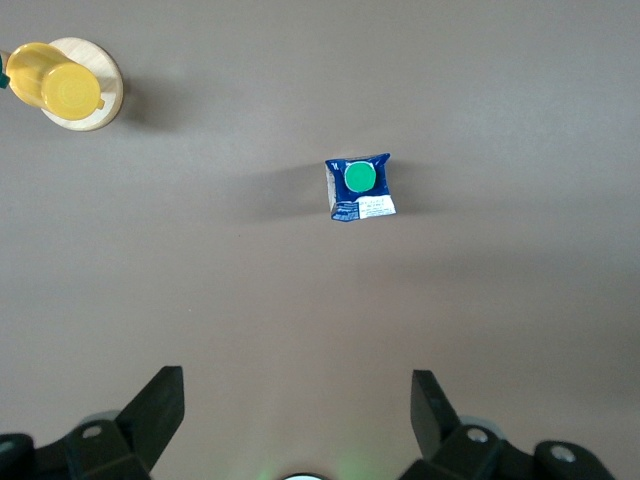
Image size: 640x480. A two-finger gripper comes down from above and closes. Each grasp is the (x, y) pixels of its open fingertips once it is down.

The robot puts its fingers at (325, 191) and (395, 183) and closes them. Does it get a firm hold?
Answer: Yes

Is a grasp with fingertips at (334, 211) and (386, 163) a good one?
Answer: No

